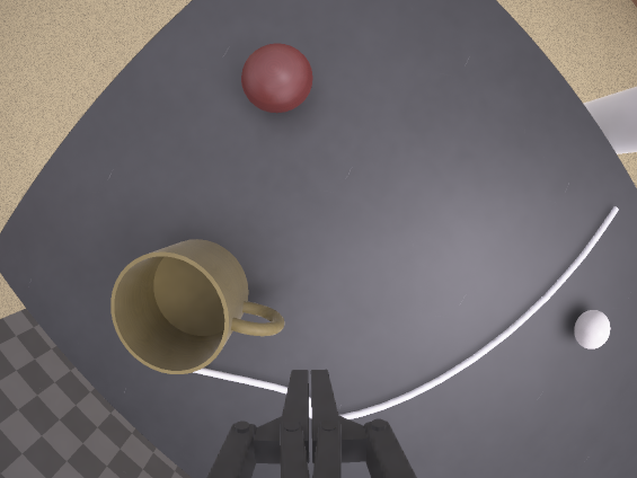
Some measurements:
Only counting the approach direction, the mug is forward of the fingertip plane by 187 millimetres.
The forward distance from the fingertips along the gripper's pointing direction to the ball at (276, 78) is 142 millimetres.
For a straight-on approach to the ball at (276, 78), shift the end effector 23 millimetres to the left and 154 millimetres up.
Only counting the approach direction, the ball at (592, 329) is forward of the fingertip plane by 147 millimetres.
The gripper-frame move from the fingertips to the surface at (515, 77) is 196 millimetres to the right, 183 millimetres up and 193 millimetres forward.
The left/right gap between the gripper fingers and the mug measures 110 millimetres to the left.
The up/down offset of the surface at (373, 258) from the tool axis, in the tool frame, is 12 millimetres up.
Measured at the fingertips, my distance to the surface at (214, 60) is 287 millimetres.
